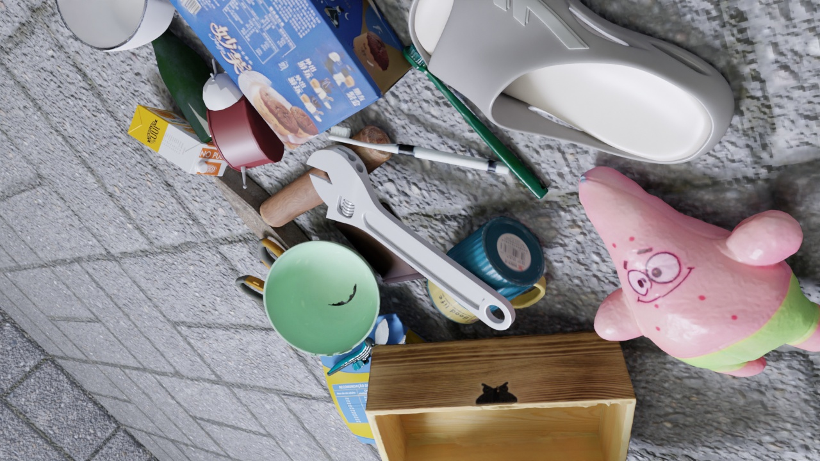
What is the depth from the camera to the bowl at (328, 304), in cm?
76.7
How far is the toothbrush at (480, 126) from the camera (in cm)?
54.5
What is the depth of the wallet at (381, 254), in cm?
74.1
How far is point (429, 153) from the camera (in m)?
0.576
